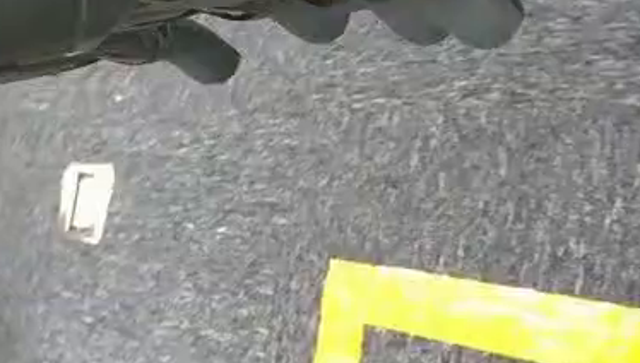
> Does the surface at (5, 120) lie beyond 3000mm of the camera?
nope
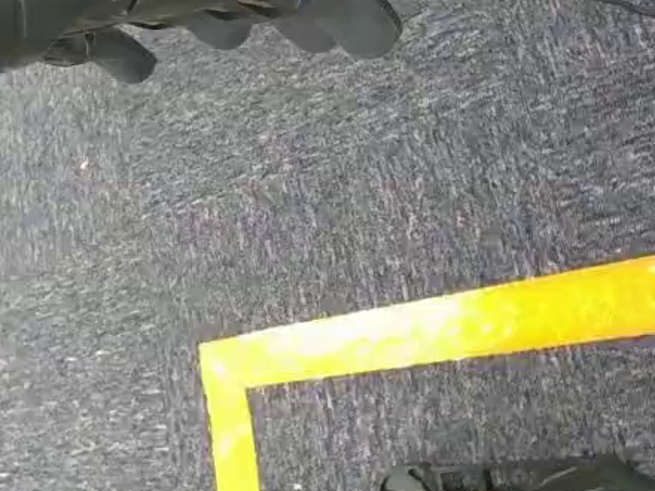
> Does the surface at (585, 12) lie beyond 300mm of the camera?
yep
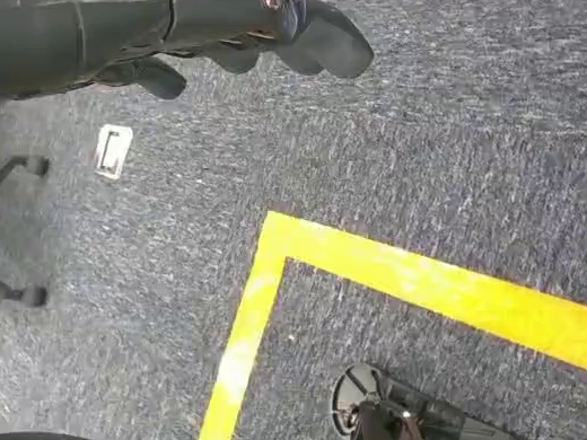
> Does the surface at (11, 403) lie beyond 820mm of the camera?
yep
